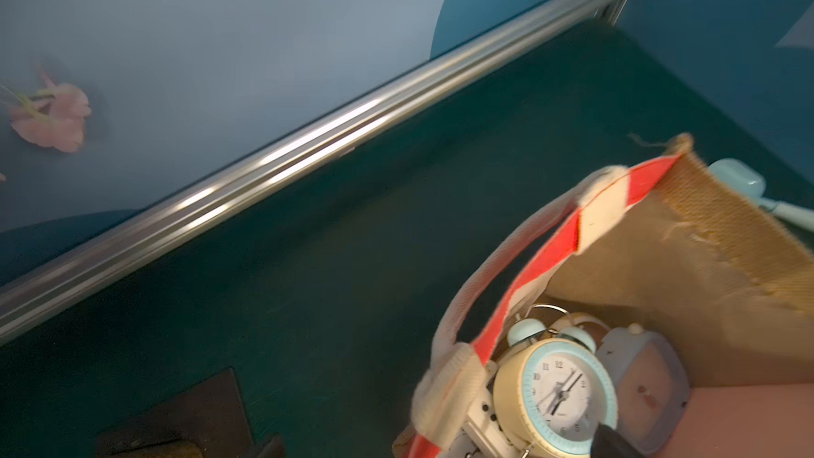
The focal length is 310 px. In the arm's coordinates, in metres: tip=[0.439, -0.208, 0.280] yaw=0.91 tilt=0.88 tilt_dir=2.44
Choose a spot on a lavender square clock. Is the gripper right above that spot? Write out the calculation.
Lavender square clock: pixel (644, 390)
Going straight down, the gripper lands at: (423, 395)
Error right in the picture ≈ 0.211 m
Error up in the picture ≈ 0.003 m
Picture right, in the arm's axes = (cos(yaw), sin(yaw)) = (cos(0.91), sin(0.91)) = (0.614, 0.790)
Picture up, in the arm's axes = (-sin(yaw), cos(yaw)) = (-0.790, 0.614)
Move = error right * picture right + error up * picture up = 0.211 * (0.614, 0.790) + 0.003 * (-0.790, 0.614) = (0.127, 0.169) m
Goal = tip + move = (0.439, -0.208) + (0.127, 0.169) = (0.566, -0.039) m
Distance to move = sqrt(0.127^2 + 0.169^2) = 0.211 m
Lined up (within 0.02 m)? 0.211 >= 0.02, so no
